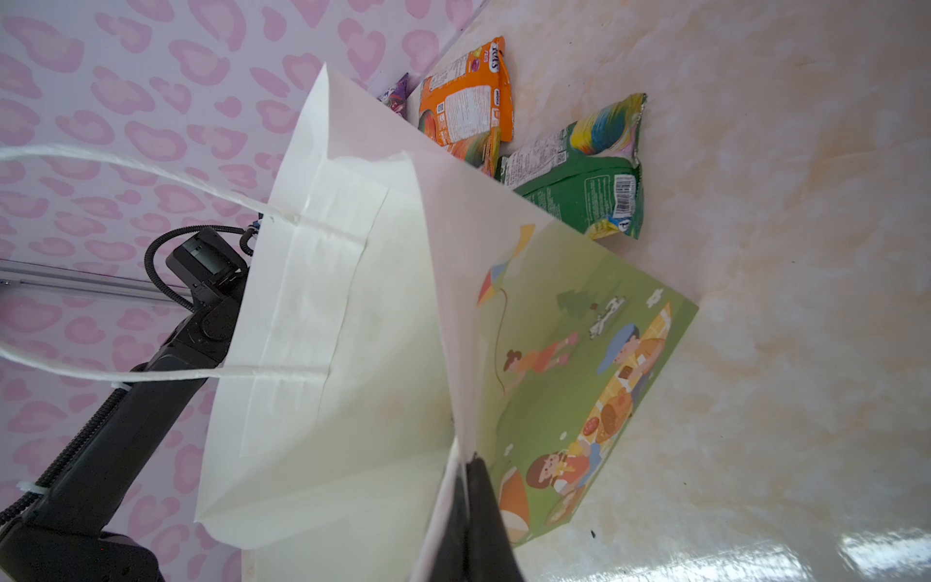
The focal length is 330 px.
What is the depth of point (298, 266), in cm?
17.1
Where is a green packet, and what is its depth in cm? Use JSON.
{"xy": [573, 172], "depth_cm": 30.1}
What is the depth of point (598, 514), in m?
0.283
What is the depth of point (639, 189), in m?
0.284
